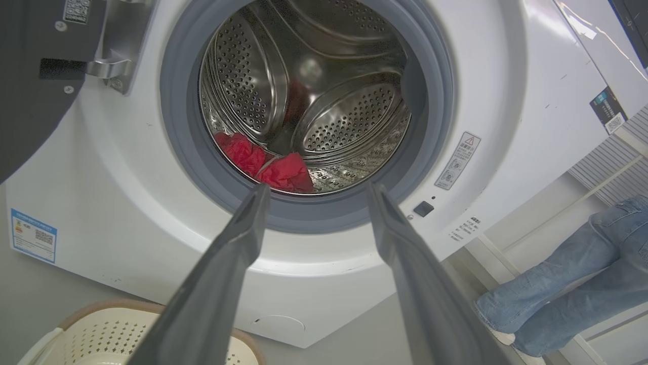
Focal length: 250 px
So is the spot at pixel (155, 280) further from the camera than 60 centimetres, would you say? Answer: no
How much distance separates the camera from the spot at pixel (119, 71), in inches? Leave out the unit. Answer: 9.8
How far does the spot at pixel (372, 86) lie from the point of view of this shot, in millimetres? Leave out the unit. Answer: 658
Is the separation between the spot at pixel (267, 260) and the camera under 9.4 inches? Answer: no
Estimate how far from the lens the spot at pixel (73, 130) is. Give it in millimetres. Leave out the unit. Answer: 274
